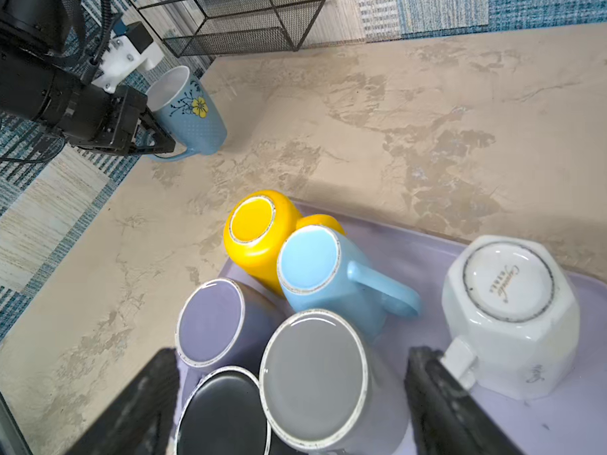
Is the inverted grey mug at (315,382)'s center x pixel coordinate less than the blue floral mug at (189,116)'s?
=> no
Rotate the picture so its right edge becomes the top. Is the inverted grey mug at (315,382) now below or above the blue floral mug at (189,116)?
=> above
